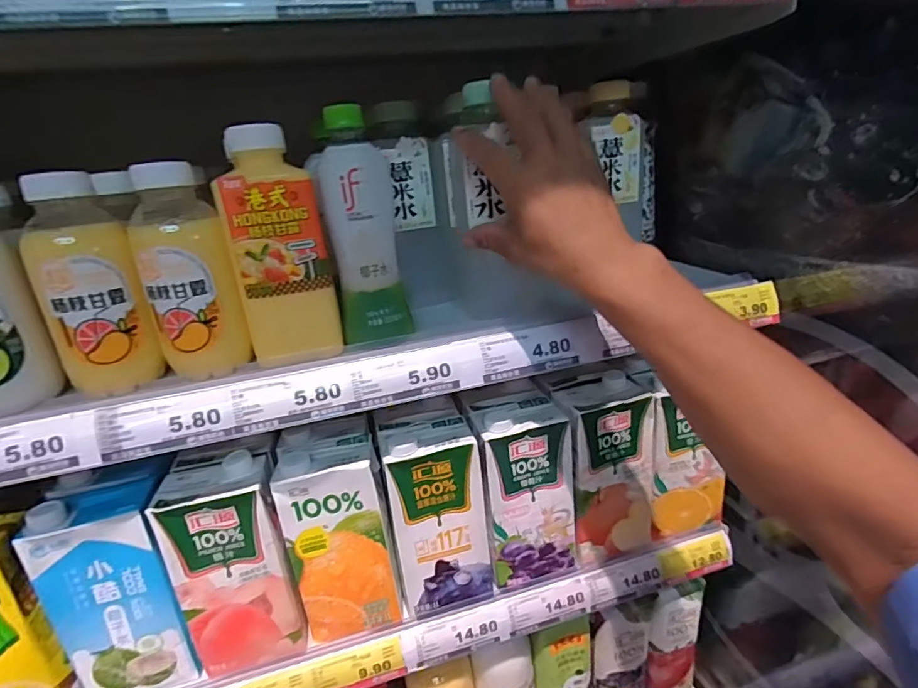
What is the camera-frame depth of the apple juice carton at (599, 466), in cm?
55.3
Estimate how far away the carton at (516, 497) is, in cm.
54.0
